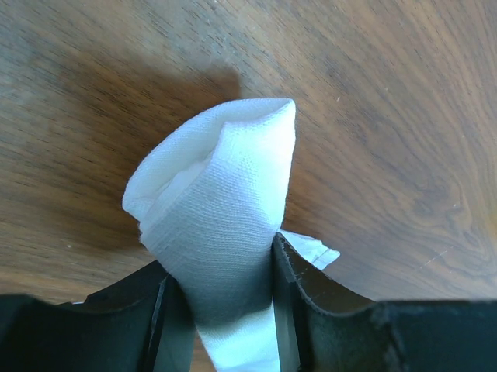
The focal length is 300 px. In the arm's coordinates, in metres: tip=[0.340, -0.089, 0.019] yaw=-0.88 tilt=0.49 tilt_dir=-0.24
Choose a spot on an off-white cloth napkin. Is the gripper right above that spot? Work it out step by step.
Off-white cloth napkin: pixel (206, 195)
Spot straight below the gripper: (236, 238)
Offset right in the picture ≈ -0.020 m
Offset up in the picture ≈ 0.045 m
Picture right, in the arm's axes = (cos(yaw), sin(yaw)) = (cos(-0.88), sin(-0.88)) = (0.637, -0.771)
Picture up, in the arm's axes = (-sin(yaw), cos(yaw)) = (0.771, 0.637)
Move = offset right × picture right + offset up × picture up = -0.020 × (0.637, -0.771) + 0.045 × (0.771, 0.637) = (0.022, 0.044) m
Goal = tip + move = (0.340, -0.089) + (0.022, 0.044) = (0.362, -0.045) m
Length of the move = √(0.022² + 0.044²) = 0.049 m
Lined up (within 0.02 m)? 0.049 ≥ 0.02, so no
